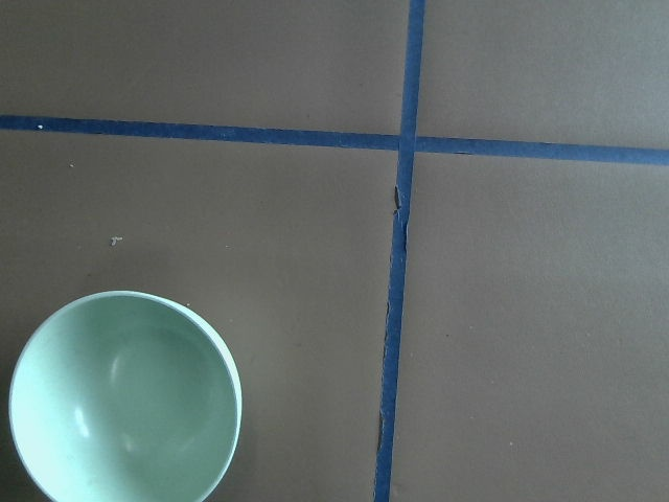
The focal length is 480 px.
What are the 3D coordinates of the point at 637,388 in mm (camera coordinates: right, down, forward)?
(195, 90, 312)

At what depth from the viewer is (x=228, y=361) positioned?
0.277 metres

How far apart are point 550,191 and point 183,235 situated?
9.66 inches

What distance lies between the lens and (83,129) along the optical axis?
0.332 metres

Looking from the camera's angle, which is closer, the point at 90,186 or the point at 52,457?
the point at 52,457

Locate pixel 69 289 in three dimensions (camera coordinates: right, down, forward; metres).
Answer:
(-0.185, 0.028, 0.336)

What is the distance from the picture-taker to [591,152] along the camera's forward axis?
0.313 metres

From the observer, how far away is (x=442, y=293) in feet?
1.047

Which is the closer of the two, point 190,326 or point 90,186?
point 190,326

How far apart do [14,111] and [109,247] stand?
117 millimetres

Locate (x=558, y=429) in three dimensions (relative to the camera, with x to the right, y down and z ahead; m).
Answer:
(0.146, 0.118, 0.315)

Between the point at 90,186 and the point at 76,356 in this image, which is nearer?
the point at 76,356

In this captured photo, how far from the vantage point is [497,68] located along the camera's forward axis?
0.316 m

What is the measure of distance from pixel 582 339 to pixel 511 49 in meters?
0.194

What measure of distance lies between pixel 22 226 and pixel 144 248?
0.089 metres

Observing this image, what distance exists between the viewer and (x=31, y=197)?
33.5 centimetres

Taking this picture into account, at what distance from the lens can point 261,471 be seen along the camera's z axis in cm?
32.9

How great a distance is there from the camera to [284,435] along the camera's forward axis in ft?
1.074

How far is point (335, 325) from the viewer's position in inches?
12.74

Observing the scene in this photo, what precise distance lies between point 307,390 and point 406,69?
8.80 inches

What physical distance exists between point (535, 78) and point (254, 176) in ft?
0.640
